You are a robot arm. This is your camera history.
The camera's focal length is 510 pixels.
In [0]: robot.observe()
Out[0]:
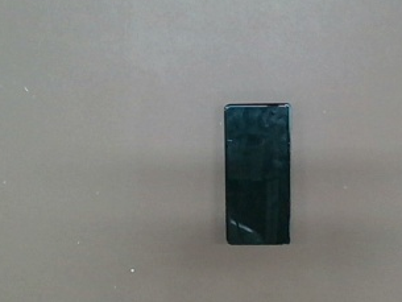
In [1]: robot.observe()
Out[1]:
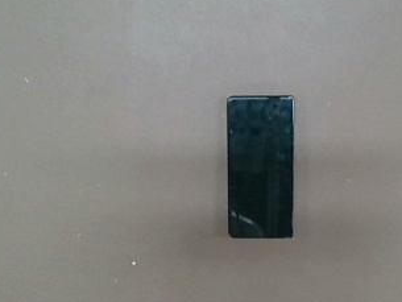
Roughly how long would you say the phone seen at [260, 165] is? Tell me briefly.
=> 155 millimetres.
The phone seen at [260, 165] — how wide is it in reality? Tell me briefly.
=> 71 millimetres
